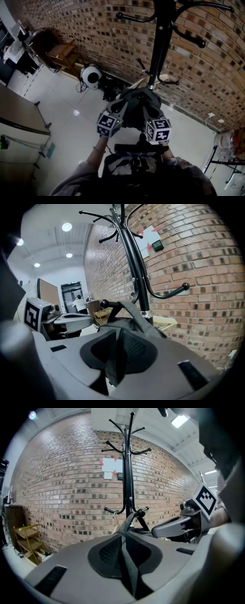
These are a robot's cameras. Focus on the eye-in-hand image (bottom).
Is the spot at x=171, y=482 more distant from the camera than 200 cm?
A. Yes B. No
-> B
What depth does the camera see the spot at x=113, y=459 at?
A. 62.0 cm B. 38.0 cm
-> A
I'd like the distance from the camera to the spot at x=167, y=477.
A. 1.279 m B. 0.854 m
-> B
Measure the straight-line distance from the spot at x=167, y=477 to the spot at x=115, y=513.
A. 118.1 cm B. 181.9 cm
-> A
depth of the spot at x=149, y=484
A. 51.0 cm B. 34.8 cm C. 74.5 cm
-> C
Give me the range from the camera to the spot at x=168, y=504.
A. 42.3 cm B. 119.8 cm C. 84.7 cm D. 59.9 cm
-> C
